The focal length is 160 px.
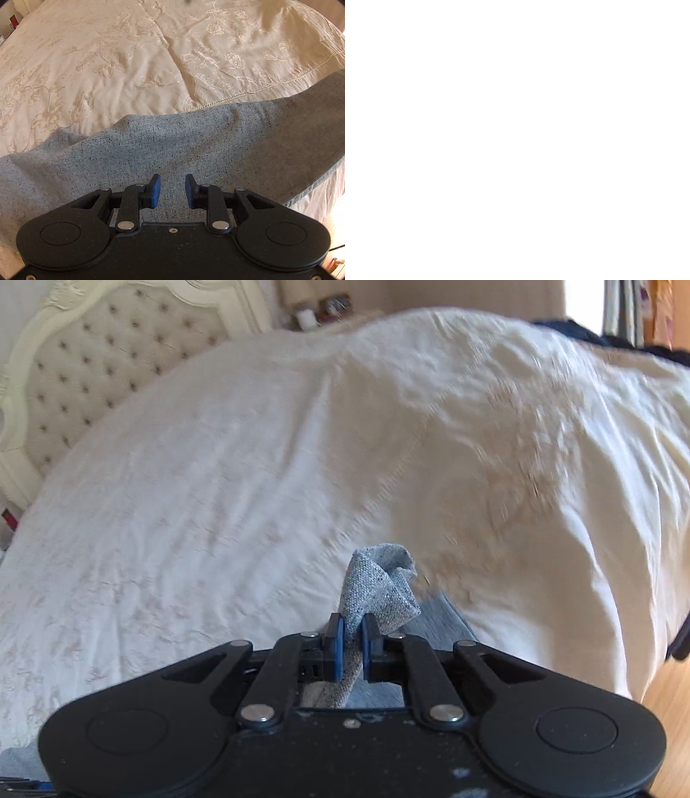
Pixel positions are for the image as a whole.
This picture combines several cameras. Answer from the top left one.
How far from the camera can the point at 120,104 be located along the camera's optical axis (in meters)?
0.248

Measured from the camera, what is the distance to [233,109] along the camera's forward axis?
0.754ft

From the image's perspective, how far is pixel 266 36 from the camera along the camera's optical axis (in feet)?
1.127

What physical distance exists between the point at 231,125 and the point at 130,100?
0.528 ft

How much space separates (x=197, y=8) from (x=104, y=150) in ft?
1.661

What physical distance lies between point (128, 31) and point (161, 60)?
5.83 inches

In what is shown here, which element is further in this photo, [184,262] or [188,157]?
[188,157]

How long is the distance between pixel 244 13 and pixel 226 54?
0.976ft

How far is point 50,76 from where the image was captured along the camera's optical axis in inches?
10.50

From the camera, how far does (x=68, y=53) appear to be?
292 millimetres

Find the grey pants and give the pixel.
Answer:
[172,140]

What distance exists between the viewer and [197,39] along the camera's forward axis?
31.6 centimetres

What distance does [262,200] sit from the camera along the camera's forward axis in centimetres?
7.7

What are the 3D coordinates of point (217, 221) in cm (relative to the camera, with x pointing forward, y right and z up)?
(6.3, 1.9, -3.5)

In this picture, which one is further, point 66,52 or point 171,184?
point 66,52

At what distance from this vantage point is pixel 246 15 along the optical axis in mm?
378

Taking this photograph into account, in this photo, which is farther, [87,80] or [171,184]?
[87,80]

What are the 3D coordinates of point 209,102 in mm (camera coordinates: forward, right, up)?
(256, 58, 68)
